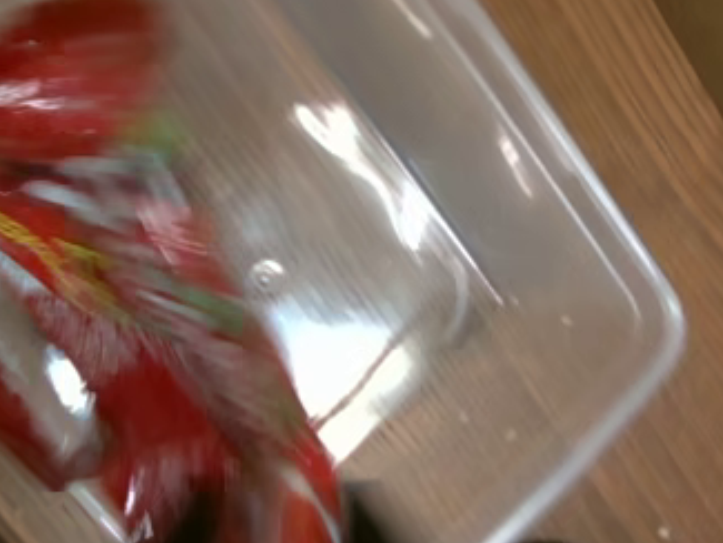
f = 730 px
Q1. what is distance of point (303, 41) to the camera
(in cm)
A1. 30.9 centimetres

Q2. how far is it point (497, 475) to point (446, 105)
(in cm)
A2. 17.9 centimetres

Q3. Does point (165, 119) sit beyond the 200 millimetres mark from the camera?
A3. yes

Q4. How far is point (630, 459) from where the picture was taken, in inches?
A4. 14.7 inches

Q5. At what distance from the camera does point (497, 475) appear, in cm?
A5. 35.0 centimetres

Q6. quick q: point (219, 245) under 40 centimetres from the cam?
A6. yes

